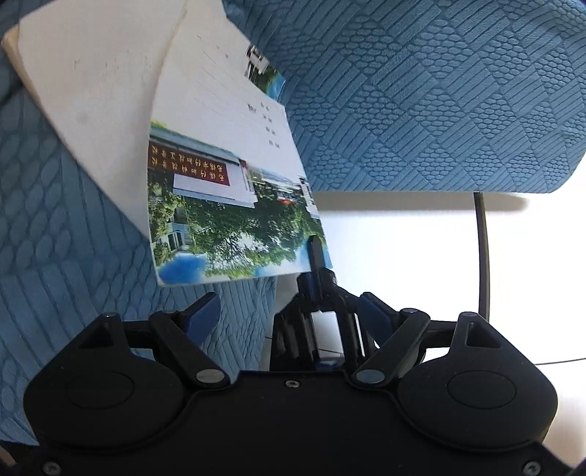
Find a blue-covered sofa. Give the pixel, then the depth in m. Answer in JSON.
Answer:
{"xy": [421, 110], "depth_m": 0.287}

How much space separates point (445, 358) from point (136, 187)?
170 millimetres

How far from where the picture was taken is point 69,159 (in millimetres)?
97

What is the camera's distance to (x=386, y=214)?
501 mm

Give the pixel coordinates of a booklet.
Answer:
(234,204)

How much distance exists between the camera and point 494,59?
7.65 inches

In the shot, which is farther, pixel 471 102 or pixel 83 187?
pixel 471 102

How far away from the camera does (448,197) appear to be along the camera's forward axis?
0.48 metres

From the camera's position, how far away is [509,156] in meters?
0.31

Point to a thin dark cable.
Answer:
[485, 256]

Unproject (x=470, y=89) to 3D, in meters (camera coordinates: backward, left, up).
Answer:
(-0.240, -0.210, 0.169)

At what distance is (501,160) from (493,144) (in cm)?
4.1

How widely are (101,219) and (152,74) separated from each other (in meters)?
0.09

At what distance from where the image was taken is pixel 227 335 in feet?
0.87

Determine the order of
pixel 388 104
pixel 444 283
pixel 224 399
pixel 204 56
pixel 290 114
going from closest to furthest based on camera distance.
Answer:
pixel 224 399 → pixel 204 56 → pixel 388 104 → pixel 290 114 → pixel 444 283

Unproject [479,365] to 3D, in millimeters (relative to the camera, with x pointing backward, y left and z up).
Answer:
(-55, -51, -36)

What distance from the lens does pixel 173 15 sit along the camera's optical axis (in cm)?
13.1

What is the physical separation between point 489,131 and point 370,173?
0.19 m

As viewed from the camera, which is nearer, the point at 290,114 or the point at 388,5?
the point at 388,5

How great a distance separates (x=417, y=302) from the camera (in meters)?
0.42
